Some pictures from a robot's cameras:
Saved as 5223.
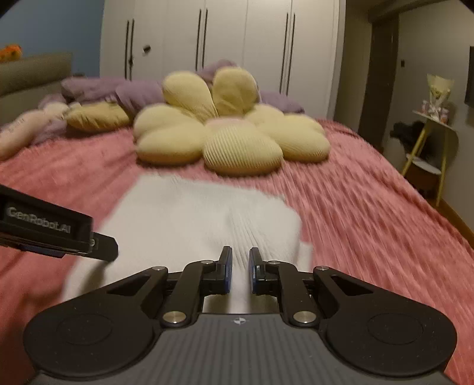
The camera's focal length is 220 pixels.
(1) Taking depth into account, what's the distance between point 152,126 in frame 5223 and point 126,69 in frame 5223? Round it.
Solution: I get 200 centimetres.
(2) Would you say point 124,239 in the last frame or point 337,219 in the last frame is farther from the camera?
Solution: Point 337,219 in the last frame, by depth.
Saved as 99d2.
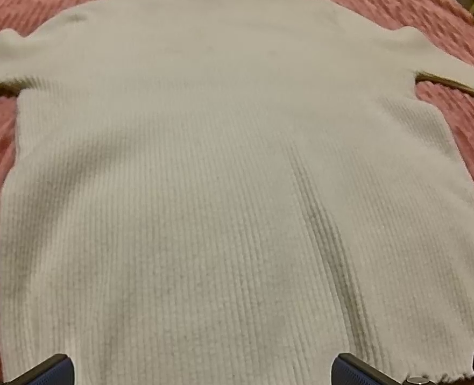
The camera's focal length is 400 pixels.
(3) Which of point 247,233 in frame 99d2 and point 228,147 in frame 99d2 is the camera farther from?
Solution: That's point 228,147 in frame 99d2.
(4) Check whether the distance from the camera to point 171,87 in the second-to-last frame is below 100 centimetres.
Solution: yes
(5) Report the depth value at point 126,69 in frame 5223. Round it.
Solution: I'd estimate 180 centimetres.
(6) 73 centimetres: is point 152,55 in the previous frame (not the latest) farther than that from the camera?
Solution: yes
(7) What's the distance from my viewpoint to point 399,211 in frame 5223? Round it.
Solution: It's roughly 31 centimetres from the lens.
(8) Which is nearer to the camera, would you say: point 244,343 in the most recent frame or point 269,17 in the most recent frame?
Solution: Should be point 244,343 in the most recent frame.
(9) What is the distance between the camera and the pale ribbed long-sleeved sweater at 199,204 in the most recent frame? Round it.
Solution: Somewhere near 26 centimetres.
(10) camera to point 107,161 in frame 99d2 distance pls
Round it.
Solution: Roughly 27 centimetres from the viewpoint.
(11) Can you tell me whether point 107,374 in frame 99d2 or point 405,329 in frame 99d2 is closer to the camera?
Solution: Point 107,374 in frame 99d2, I think.
